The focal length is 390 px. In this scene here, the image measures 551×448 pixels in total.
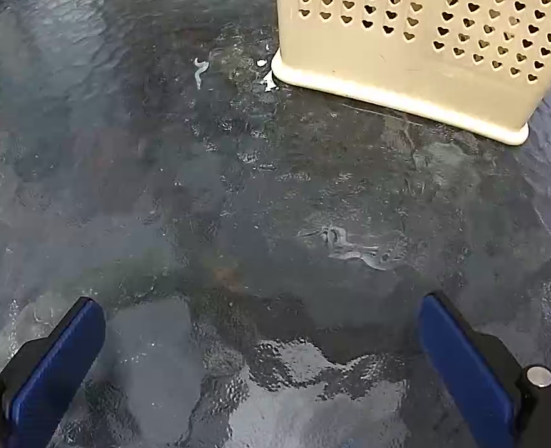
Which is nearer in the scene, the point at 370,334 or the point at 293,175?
the point at 370,334

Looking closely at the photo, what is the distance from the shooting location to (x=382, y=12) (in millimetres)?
129

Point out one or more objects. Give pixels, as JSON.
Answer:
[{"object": "round glass table", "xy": [138, 173]}]

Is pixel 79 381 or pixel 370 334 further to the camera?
pixel 370 334

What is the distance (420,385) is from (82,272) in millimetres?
120

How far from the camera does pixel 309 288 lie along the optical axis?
125 millimetres

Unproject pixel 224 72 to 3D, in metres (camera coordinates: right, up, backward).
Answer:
(-0.025, 0.075, -0.181)

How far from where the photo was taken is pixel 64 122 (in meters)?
0.164

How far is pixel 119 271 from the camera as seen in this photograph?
126mm

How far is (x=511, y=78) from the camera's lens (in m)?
0.131

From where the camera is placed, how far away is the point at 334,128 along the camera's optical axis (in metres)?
0.161

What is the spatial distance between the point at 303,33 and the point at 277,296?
109 millimetres

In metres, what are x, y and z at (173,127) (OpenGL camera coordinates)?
(-0.045, 0.042, -0.162)

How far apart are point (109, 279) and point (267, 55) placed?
0.137 metres

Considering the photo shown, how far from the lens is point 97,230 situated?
135 millimetres

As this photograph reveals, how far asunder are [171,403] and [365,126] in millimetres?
133

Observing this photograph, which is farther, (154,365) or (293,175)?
(293,175)

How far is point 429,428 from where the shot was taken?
10.0 cm
